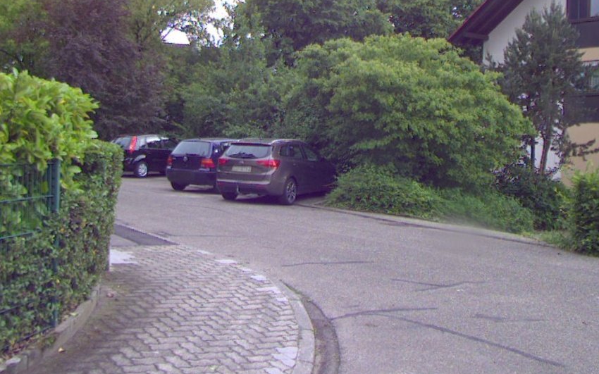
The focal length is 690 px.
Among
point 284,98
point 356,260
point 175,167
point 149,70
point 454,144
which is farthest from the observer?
point 149,70

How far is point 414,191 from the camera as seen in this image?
53.6 feet

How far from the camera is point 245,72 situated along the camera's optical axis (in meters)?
26.0

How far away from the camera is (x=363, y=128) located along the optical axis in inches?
699

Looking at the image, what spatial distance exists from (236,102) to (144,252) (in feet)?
61.0

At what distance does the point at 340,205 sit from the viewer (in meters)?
15.3

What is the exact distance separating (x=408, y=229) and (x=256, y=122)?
40.3ft

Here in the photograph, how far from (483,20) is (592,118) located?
20.7 ft

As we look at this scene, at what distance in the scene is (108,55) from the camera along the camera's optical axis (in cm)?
2704

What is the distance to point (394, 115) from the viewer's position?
53.0ft

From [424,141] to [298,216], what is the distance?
546 cm

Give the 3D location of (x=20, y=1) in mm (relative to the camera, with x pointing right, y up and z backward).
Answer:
(-13194, 8396, -31812)

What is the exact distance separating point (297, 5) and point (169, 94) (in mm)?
7493

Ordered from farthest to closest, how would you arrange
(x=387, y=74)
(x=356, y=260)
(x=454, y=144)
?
(x=454, y=144), (x=387, y=74), (x=356, y=260)

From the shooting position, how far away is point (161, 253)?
7.83 meters

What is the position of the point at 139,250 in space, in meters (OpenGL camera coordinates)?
(-1.78, -0.68, -7.72)

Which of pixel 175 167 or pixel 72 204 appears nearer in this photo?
pixel 72 204

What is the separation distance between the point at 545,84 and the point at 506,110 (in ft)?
9.26

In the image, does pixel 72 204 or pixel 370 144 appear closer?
pixel 72 204

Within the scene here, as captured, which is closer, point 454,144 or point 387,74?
point 387,74

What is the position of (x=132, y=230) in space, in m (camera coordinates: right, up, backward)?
(-2.32, -0.57, -9.58)

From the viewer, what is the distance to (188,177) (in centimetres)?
1829

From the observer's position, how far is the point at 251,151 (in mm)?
15741
